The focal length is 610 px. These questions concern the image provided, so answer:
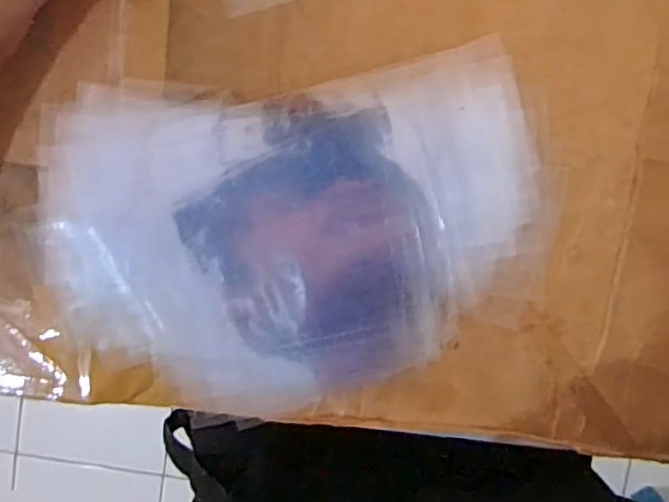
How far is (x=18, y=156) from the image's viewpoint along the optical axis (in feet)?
0.852

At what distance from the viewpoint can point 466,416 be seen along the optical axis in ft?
1.004

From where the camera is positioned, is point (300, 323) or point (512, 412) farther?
point (512, 412)

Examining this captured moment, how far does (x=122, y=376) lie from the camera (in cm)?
28.5

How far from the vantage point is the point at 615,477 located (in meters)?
1.408

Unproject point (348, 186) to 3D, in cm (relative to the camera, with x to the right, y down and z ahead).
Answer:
(0.5, -2.8, 26.4)

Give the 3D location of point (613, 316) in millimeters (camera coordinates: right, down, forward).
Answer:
(128, 30, 298)

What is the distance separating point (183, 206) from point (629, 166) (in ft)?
0.644

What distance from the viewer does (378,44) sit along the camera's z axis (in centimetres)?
26.5

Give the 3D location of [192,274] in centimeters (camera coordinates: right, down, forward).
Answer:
(-6.3, 1.0, 26.7)

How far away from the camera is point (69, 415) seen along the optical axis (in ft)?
1.878

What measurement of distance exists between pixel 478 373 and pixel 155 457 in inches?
17.08

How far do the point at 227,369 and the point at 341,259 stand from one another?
0.239ft

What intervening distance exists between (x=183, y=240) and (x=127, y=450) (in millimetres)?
423

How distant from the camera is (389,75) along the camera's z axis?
0.257 metres

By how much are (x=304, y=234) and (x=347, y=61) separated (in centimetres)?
7.8

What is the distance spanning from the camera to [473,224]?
27.3 cm

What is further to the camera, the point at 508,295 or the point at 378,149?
the point at 508,295

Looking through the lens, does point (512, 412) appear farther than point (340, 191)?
Yes

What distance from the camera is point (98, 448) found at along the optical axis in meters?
0.585

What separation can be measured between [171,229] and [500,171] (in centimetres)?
14.5
